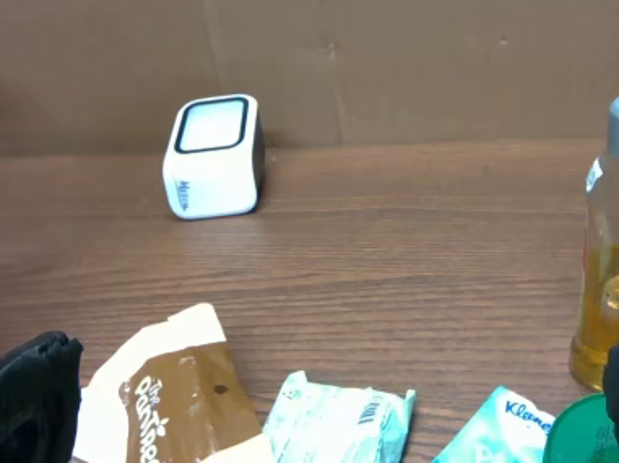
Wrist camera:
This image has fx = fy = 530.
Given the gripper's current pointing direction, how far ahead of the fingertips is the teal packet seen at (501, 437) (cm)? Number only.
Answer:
10
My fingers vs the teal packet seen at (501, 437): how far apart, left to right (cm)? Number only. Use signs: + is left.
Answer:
-7
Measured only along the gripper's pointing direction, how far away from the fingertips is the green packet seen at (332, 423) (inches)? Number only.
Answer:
5
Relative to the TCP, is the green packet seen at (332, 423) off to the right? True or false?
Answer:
False
